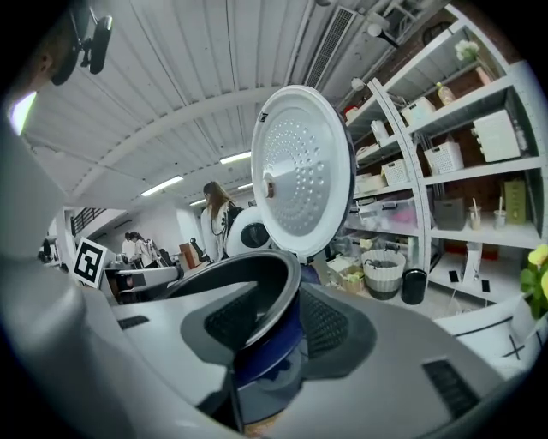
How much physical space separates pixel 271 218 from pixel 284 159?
13.4cm

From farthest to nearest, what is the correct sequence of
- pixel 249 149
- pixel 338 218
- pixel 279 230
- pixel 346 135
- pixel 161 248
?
pixel 161 248
pixel 249 149
pixel 279 230
pixel 338 218
pixel 346 135

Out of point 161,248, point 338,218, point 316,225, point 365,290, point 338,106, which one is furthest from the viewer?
point 161,248

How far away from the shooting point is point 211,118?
1667 millimetres

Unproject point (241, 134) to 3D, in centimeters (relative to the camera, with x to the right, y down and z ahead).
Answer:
(-74.5, -178.6, 234.2)

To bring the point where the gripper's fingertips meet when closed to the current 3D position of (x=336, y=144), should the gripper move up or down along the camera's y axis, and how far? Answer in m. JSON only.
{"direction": "up", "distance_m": 0.120}

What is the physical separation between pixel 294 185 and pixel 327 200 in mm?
72

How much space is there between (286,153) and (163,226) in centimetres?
540.8

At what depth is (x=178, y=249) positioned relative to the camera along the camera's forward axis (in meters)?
3.923

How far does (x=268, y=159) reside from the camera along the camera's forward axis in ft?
0.830

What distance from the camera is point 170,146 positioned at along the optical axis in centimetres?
182.2

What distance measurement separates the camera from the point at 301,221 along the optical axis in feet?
0.657

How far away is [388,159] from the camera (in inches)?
52.00

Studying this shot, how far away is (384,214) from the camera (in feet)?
3.516

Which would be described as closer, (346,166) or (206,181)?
(346,166)

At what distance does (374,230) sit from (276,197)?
1.491 metres

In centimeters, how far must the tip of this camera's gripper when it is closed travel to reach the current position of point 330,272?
187.7

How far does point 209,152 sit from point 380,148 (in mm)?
3143

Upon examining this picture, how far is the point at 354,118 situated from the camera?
1051 mm

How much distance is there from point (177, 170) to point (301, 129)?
148.64 inches

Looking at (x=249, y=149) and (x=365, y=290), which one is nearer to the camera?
(x=365, y=290)

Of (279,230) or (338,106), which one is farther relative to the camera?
(338,106)

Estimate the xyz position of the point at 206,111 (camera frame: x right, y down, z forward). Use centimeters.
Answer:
(-95.5, -148.7, 131.8)

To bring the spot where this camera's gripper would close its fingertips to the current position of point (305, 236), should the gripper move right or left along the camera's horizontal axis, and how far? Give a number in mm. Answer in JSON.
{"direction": "right", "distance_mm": 50}

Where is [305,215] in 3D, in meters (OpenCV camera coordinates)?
(0.042, -0.007, 0.189)

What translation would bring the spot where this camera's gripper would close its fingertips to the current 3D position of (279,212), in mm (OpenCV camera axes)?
(12, -69, 157)

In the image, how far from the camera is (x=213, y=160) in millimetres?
2996
